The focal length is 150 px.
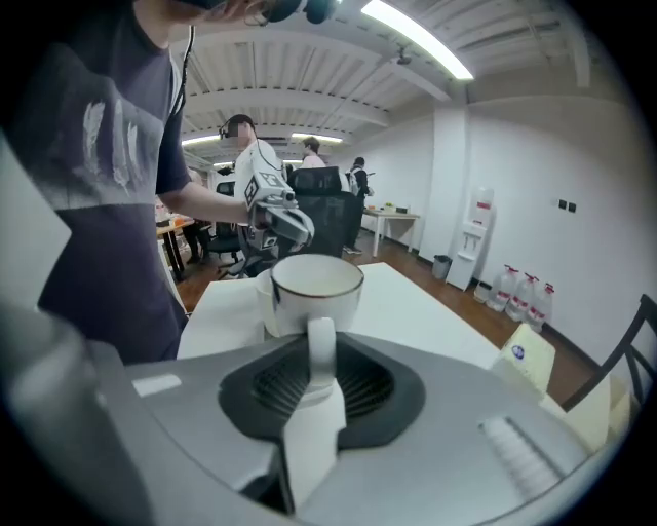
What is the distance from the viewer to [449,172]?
1.696m

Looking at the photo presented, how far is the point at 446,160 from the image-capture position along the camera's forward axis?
5.526 ft

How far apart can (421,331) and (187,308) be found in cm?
194.3

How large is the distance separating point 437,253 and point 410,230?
30.06 inches

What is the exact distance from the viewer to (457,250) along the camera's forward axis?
1720 millimetres

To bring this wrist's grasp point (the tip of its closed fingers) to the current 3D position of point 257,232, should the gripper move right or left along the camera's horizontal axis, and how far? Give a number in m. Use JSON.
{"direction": "left", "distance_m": 0.145}

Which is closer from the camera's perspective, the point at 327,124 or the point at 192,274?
the point at 192,274

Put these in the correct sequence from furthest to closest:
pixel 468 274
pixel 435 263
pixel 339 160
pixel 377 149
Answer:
pixel 339 160 → pixel 377 149 → pixel 435 263 → pixel 468 274

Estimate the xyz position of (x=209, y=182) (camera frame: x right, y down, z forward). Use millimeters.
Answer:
(-3620, -2392, 3855)

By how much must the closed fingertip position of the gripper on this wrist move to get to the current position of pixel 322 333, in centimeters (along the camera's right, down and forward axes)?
(0.4, -0.3, -0.7)

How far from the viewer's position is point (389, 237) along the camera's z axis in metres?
3.234

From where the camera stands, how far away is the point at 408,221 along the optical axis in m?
2.701

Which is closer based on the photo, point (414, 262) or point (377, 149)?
point (414, 262)

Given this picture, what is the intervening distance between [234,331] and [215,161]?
230.91 inches

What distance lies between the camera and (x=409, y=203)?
8.567 feet

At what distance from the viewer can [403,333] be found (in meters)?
0.269

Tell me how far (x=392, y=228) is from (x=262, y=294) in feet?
10.935

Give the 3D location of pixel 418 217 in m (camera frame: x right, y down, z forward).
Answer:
(1.595, -0.733, 2.423)

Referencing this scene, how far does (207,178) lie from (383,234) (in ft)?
17.606

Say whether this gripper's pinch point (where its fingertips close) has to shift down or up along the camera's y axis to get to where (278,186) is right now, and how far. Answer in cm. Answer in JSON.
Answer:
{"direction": "up", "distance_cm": 20.6}

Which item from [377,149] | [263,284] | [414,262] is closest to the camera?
[263,284]

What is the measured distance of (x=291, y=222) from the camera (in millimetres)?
261

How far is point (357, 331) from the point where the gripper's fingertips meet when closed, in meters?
0.203

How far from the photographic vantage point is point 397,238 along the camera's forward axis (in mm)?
3006

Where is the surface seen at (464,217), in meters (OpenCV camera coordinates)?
(1.846, -0.564, 1.636)

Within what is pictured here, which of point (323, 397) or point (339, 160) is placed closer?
point (323, 397)

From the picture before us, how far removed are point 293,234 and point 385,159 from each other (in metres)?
3.663
